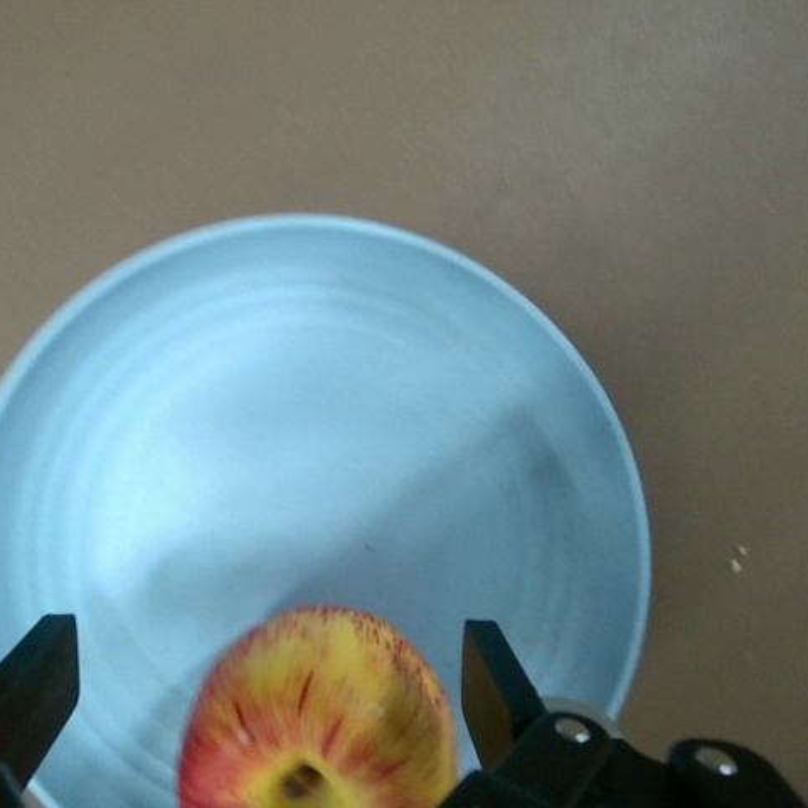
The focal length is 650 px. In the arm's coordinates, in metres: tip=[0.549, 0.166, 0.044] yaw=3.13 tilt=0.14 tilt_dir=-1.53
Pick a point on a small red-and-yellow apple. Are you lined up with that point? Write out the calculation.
Small red-and-yellow apple: pixel (320, 711)
Spot straight below the gripper: (272, 657)
Gap right in the image ~ 0.012 m
Gap up in the image ~ -0.008 m
Image right, in the arm's axes = (cos(yaw), sin(yaw)) = (cos(3.13), sin(3.13)) = (-1.000, 0.012)
Image up, in the arm's axes = (-sin(yaw), cos(yaw)) = (-0.012, -1.000)
Move = gap right * image right + gap up * image up = 0.012 * (-1.000, 0.012) + (-0.008) * (-0.012, -1.000) = (-0.012, 0.008) m
Target = tip + move = (0.549, 0.166) + (-0.012, 0.008) = (0.537, 0.174) m
Distance to move = sqrt((-0.012)**2 + 0.008**2) = 0.014 m
Lined up (within 0.02 m)? 0.014 < 0.02, so yes
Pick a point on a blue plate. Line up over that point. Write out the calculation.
Blue plate: pixel (287, 411)
Spot straight below the gripper: (272, 657)
Gap right in the image ~ 0.003 m
Gap up in the image ~ 0.064 m
Image right, in the arm's axes = (cos(yaw), sin(yaw)) = (cos(3.13), sin(3.13)) = (-1.000, 0.012)
Image up, in the arm's axes = (-sin(yaw), cos(yaw)) = (-0.012, -1.000)
Move = gap right * image right + gap up * image up = 0.003 * (-1.000, 0.012) + 0.064 * (-0.012, -1.000) = (-0.004, -0.064) m
Target = tip + move = (0.549, 0.166) + (-0.004, -0.064) = (0.545, 0.102) m
Distance to move = sqrt((-0.004)**2 + (-0.064)**2) = 0.064 m
Lined up before the move (within 0.02 m)? 0.064 >= 0.02, so no
